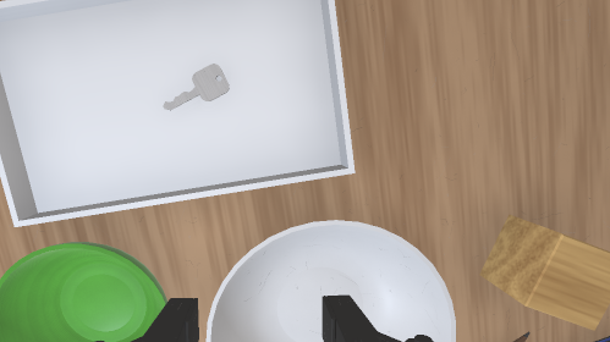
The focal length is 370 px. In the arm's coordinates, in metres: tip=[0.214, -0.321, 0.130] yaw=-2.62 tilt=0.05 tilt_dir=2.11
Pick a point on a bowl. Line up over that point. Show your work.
Bowl: pixel (285, 320)
Going straight down, the gripper lands at: (258, 221)
Gap right in the image ≈ 0.020 m
Gap up in the image ≈ -0.078 m
Image right, in the arm's axes = (cos(yaw), sin(yaw)) = (cos(-2.62), sin(-2.62)) = (-0.867, -0.498)
Image up, in the arm's axes = (-sin(yaw), cos(yaw)) = (0.498, -0.867)
Move = gap right × image right + gap up × image up = 0.020 × (-0.867, -0.498) + (-0.078) × (0.498, -0.867) = (-0.056, 0.058) m
New position = tip + move = (0.214, -0.321) + (-0.056, 0.058) = (0.158, -0.263) m
Distance to move = √((-0.056)² + 0.058²) = 0.081 m
Already lined up (within 0.02 m)? 0.081 ≥ 0.02, so no
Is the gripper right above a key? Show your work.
Key: pixel (203, 87)
Going straight down, the gripper lands at: (258, 221)
Gap right in the image ≈ -0.037 m
Gap up in the image ≈ 0.098 m
Image right, in the arm's axes = (cos(yaw), sin(yaw)) = (cos(-2.62), sin(-2.62)) = (-0.867, -0.498)
Image up, in the arm's axes = (-sin(yaw), cos(yaw)) = (0.498, -0.867)
Move = gap right × image right + gap up × image up = -0.037 × (-0.867, -0.498) + 0.098 × (0.498, -0.867) = (0.081, -0.067) m
New position = tip + move = (0.214, -0.321) + (0.081, -0.067) = (0.295, -0.388) m
Distance to move = √(0.081² + (-0.067)²) = 0.105 m
Lined up (within 0.02 m)? 0.105 ≥ 0.02, so no
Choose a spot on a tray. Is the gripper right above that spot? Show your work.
Tray: pixel (138, 54)
Going straight down, the gripper lands at: (258, 221)
Gap right in the image ≈ -0.081 m
Gap up in the image ≈ 0.120 m
Image right, in the arm's axes = (cos(yaw), sin(yaw)) = (cos(-2.62), sin(-2.62)) = (-0.867, -0.498)
Image up, in the arm's axes = (-sin(yaw), cos(yaw)) = (0.498, -0.867)
Move = gap right × image right + gap up × image up = -0.081 × (-0.867, -0.498) + 0.120 × (0.498, -0.867) = (0.130, -0.064) m
New position = tip + move = (0.214, -0.321) + (0.130, -0.064) = (0.344, -0.385) m
Distance to move = √(0.130² + (-0.064)²) = 0.145 m
Lined up (within 0.02 m)? 0.145 ≥ 0.02, so no
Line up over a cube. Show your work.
Cube: pixel (554, 271)
Going straight down, the gripper lands at: (258, 221)
Gap right in the image ≈ 0.185 m
Gap up in the image ≈ -0.022 m
Image right, in the arm's axes = (cos(yaw), sin(yaw)) = (cos(-2.62), sin(-2.62)) = (-0.867, -0.498)
Image up, in the arm's axes = (-sin(yaw), cos(yaw)) = (0.498, -0.867)
Move = gap right × image right + gap up × image up = 0.185 × (-0.867, -0.498) + (-0.022) × (0.498, -0.867) = (-0.171, -0.073) m
New position = tip + move = (0.214, -0.321) + (-0.171, -0.073) = (0.043, -0.394) m
Distance to move = √((-0.171)² + (-0.073)²) = 0.186 m
Already lined up (within 0.02 m)? 0.186 ≥ 0.02, so no
